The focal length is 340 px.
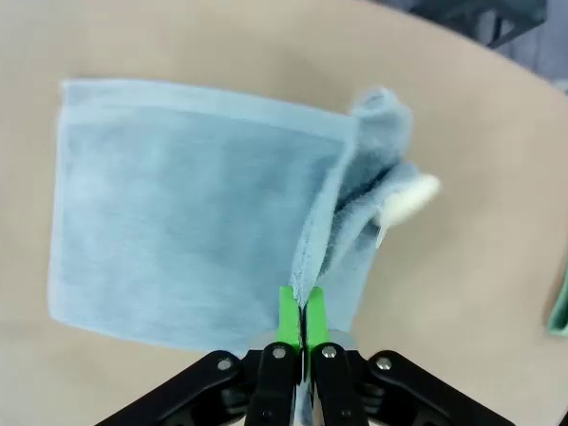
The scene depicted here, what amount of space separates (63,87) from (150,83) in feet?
0.226

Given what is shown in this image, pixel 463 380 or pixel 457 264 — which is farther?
pixel 463 380

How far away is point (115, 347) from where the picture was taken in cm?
24.3

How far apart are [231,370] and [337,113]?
0.181 m

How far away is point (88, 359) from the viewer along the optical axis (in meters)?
0.243

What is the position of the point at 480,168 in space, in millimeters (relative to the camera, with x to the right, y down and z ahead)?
(159, -37, 246)

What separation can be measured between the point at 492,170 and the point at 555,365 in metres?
0.315

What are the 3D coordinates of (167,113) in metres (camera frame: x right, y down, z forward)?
(-0.076, -0.065, 0.210)

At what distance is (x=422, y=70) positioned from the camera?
0.736 feet

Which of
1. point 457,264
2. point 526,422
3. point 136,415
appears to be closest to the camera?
point 136,415

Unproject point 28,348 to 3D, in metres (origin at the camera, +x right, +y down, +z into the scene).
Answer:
(-0.235, 0.123, 0.235)

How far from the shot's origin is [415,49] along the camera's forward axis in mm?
221

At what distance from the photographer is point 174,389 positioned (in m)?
0.086

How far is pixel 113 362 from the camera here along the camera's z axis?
0.807ft

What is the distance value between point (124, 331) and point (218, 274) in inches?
3.73

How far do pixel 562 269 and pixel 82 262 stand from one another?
18.14 inches

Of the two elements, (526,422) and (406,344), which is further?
(526,422)

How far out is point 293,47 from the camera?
0.212 meters

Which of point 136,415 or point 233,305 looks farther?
point 233,305

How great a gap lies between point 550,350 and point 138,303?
0.461m

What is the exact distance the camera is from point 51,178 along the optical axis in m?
0.210

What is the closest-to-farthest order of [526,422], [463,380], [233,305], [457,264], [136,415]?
[136,415] < [233,305] < [457,264] < [463,380] < [526,422]

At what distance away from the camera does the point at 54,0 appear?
0.592ft
